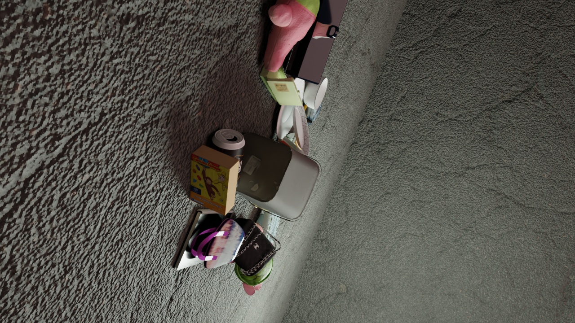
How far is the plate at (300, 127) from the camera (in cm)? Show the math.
Endpoints: (299, 105), (306, 155)
True span ~ 16.1 cm
Apparent span = sqrt((306 - 299)**2 + (155 - 105)**2) = 50 px
Focal length ~ 410 px
Distance from the camera = focal length * true span / apparent span = 410 * 16.1 / 50 = 132.0 cm
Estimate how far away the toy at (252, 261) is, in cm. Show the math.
Endpoints: (251, 220), (249, 295)
True span ~ 24.4 cm
Apparent span = sqrt((251 - 249)**2 + (295 - 220)**2) = 75 px
Distance from the camera = focal length * true span / apparent span = 410 * 24.4 / 75 = 133.4 cm
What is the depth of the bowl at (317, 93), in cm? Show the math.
Endpoints: (322, 79), (317, 109)
True span ~ 10.4 cm
Apparent span = sqrt((322 - 317)**2 + (109 - 79)**2) = 30 px
Distance from the camera = focal length * true span / apparent span = 410 * 10.4 / 30 = 142.1 cm
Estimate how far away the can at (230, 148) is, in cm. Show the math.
Endpoints: (214, 133), (241, 165)
True span ~ 9.5 cm
Apparent span = sqrt((241 - 214)**2 + (165 - 133)**2) = 42 px
Distance from the camera = focal length * true span / apparent span = 410 * 9.5 / 42 = 92.7 cm
